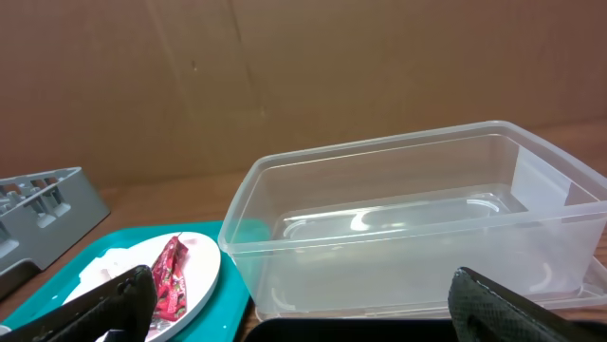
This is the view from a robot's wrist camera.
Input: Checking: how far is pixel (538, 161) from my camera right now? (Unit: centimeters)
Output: approximately 30.4 centimeters
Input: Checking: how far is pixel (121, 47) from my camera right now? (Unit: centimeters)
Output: approximately 56.8 centimeters
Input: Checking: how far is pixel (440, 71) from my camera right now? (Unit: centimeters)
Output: approximately 53.1 centimeters
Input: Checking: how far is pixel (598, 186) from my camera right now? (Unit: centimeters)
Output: approximately 23.3 centimeters
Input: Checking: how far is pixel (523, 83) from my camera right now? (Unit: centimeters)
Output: approximately 52.7 centimeters
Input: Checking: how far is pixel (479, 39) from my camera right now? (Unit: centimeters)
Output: approximately 50.2 centimeters
